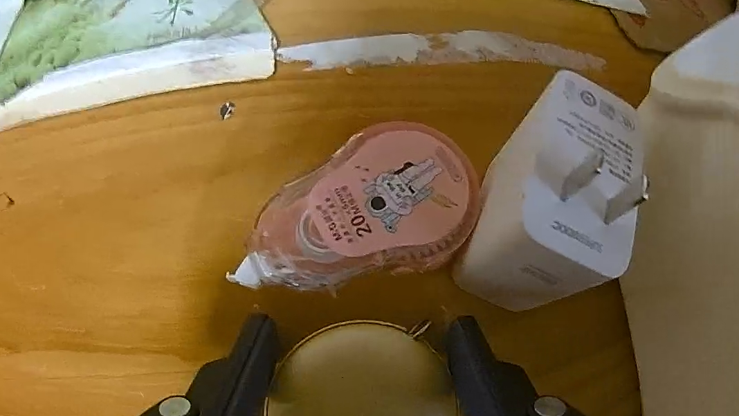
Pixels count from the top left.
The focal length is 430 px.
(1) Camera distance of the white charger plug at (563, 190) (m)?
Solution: 0.089 metres
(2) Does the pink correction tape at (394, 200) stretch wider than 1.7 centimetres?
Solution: Yep
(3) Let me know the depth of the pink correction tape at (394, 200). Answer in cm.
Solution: 12.5 centimetres
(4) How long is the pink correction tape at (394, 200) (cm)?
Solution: 6.8 centimetres
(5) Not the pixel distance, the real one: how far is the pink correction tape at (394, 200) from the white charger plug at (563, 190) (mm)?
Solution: 51 millimetres
